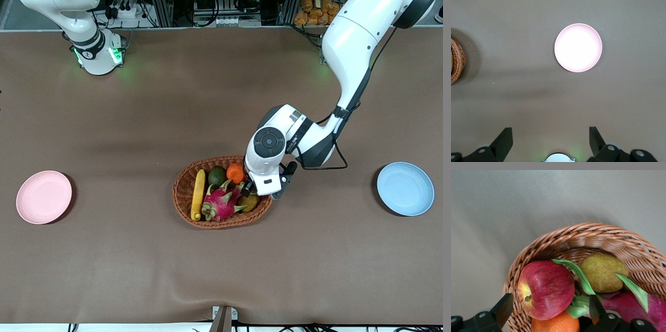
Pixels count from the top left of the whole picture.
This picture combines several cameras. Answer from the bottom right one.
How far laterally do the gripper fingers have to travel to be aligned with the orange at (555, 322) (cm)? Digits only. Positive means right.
0.5

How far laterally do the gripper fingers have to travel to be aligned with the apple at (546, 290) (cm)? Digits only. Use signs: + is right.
-0.3

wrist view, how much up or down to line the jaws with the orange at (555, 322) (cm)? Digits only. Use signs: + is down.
2.9

